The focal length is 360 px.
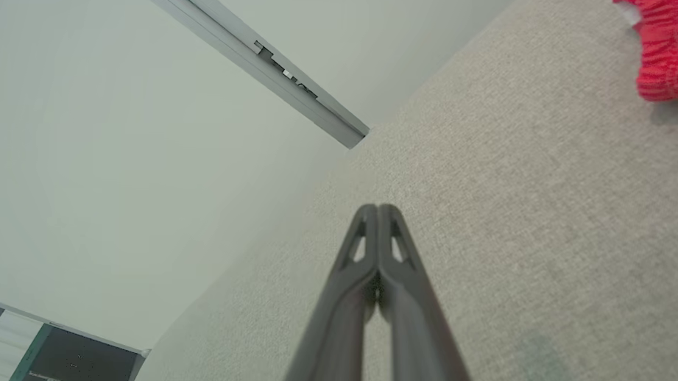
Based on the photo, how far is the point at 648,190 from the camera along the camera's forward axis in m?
0.134

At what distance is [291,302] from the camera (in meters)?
0.317

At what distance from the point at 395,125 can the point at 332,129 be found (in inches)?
14.66

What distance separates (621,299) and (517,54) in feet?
0.668

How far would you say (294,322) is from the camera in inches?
11.65

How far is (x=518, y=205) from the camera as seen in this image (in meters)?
0.180

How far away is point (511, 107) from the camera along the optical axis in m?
0.229

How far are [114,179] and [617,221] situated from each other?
0.886 meters

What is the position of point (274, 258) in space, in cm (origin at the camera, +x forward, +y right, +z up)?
(41.2, -7.1, -7.6)

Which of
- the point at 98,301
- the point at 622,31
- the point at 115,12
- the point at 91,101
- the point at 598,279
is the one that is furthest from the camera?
the point at 98,301

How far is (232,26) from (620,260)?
648 mm

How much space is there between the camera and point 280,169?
78.1cm

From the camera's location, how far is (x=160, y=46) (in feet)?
2.121

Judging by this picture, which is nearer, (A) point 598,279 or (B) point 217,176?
(A) point 598,279

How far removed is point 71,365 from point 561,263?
2.138 meters

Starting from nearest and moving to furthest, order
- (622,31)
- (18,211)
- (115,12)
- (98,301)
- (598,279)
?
1. (598,279)
2. (622,31)
3. (115,12)
4. (18,211)
5. (98,301)

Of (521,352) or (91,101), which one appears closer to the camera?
(521,352)

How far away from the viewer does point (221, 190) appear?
0.815 m

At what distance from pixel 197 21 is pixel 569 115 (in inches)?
24.00

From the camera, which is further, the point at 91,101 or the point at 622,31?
the point at 91,101

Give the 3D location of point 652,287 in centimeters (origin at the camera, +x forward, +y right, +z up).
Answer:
(11.6, 11.4, -3.5)

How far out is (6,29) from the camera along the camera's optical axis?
0.631 metres

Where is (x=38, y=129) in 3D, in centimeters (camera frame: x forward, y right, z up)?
(73.7, -57.0, 11.6)
